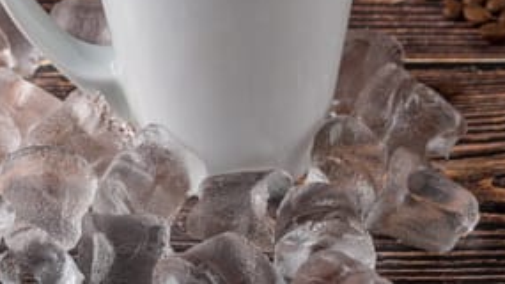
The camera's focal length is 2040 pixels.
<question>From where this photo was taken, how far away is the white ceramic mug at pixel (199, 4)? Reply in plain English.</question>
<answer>The depth of the white ceramic mug at pixel (199, 4) is 545 millimeters.</answer>
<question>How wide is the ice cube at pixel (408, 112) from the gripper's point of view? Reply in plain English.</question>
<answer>The true width of the ice cube at pixel (408, 112) is 32 millimeters.</answer>
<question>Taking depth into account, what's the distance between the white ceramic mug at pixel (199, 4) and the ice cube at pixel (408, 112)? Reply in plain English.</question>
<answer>distance from the white ceramic mug at pixel (199, 4) to the ice cube at pixel (408, 112) is roughly 98 millimeters</answer>
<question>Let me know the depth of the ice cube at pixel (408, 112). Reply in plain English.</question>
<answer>From the lens, the ice cube at pixel (408, 112) is about 615 millimeters away.</answer>
